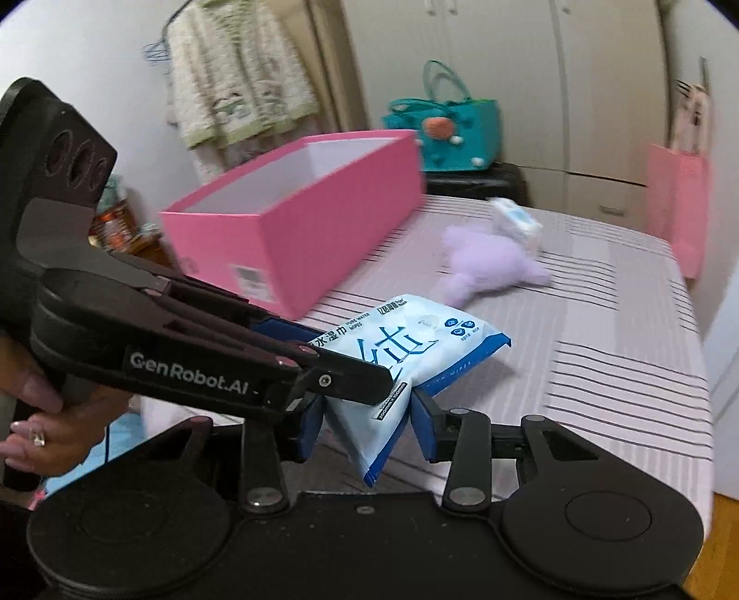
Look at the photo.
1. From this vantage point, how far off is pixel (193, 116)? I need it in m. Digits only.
0.900
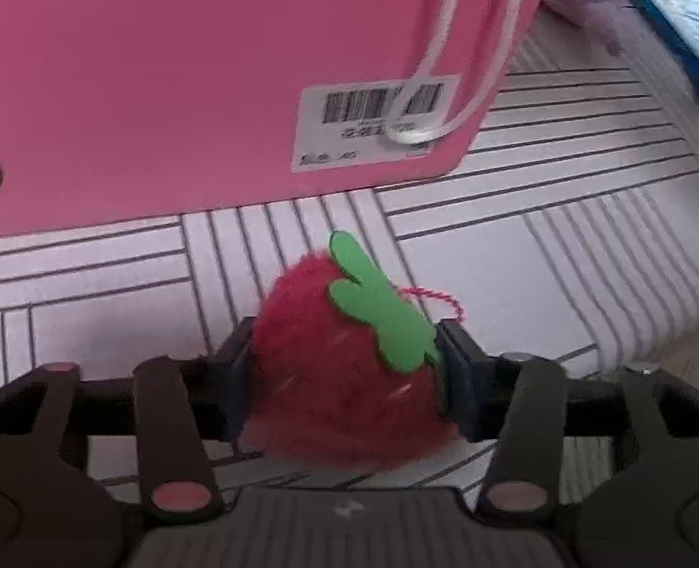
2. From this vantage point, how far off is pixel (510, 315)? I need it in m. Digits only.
0.188
